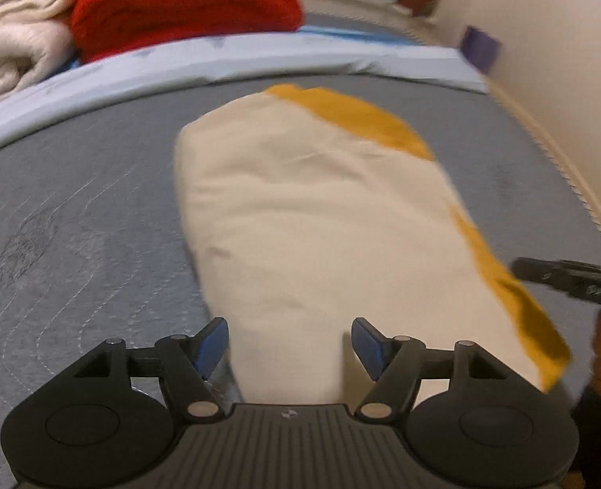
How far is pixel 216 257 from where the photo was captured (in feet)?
0.614

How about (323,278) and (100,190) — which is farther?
(100,190)

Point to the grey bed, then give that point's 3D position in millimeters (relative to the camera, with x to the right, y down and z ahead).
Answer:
(82, 225), at (-256, -24, 279)

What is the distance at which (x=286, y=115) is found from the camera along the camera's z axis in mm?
262

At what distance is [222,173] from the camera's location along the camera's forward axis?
0.231 m

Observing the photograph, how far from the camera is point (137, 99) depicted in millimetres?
445

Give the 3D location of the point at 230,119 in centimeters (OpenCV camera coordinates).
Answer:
(-6.4, -11.7, 25.4)

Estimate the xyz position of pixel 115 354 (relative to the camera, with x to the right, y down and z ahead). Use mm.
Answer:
(-59, 35, 76)

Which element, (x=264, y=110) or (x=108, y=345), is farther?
(x=264, y=110)

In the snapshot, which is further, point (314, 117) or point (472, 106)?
point (472, 106)

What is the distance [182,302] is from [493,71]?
1.755m

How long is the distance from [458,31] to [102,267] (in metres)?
1.740

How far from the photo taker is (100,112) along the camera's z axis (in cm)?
40.8

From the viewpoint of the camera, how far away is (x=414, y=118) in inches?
22.62

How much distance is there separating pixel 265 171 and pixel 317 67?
500 millimetres

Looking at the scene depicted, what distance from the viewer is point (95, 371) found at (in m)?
0.071

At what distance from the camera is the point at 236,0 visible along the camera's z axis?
502mm

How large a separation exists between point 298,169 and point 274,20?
61.7 cm
